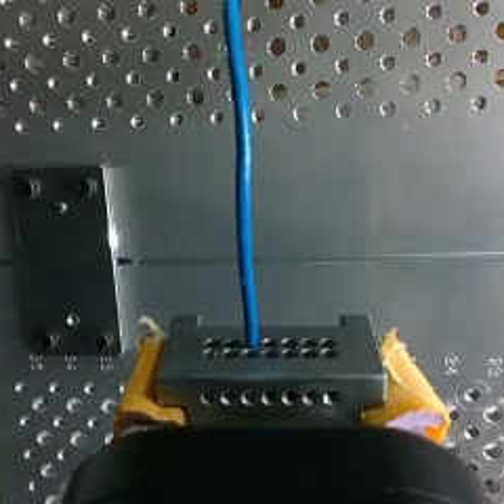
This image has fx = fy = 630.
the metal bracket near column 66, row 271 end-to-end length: 3.8 inches
